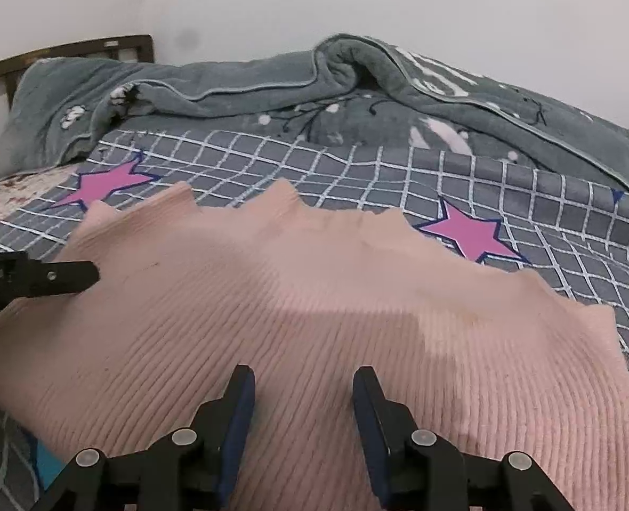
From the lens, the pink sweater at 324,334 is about 0.142 meters away.
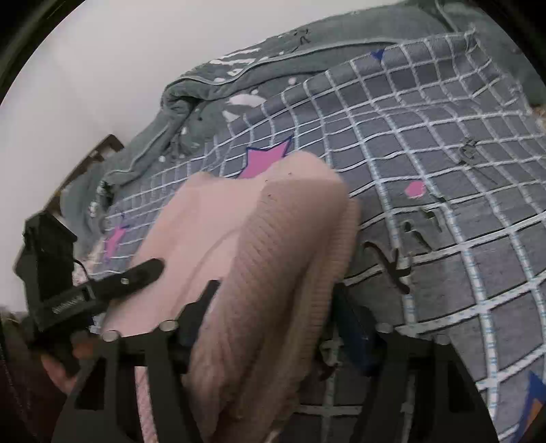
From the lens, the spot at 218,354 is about 0.065 meters away.
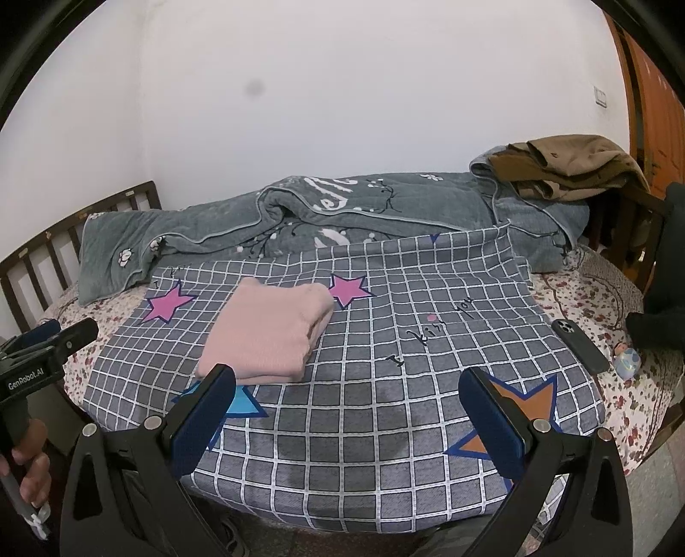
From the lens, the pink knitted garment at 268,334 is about 0.385 meters away.
